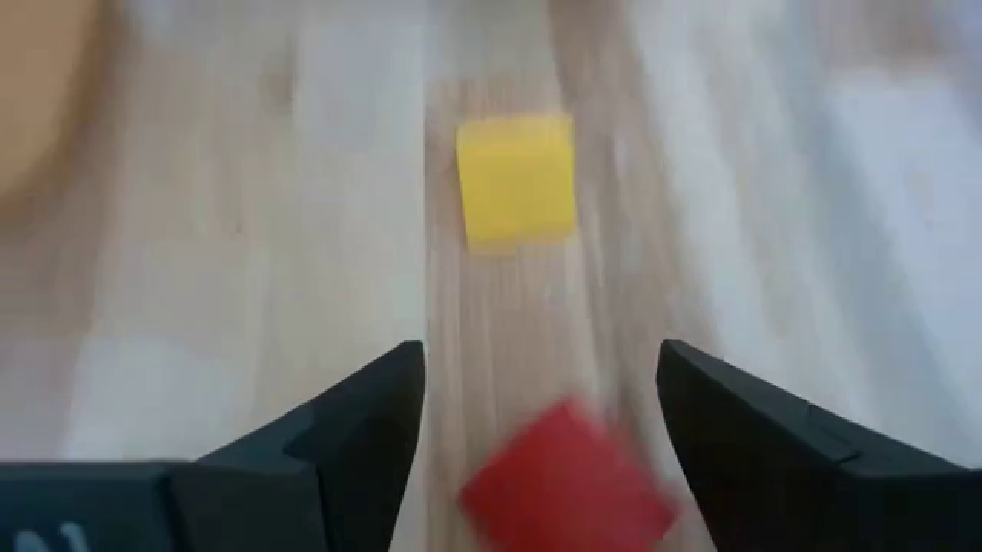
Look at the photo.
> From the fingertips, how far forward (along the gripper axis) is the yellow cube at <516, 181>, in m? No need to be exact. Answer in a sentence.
The fingertips would come level with the yellow cube at <516, 181> after a forward move of 0.04 m.
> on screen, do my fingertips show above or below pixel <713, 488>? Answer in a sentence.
In the photo, the fingertips are above pixel <713, 488>.
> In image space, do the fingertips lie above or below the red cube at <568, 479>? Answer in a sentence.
In the image, the fingertips are above the red cube at <568, 479>.
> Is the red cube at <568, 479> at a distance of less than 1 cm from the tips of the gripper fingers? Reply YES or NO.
NO
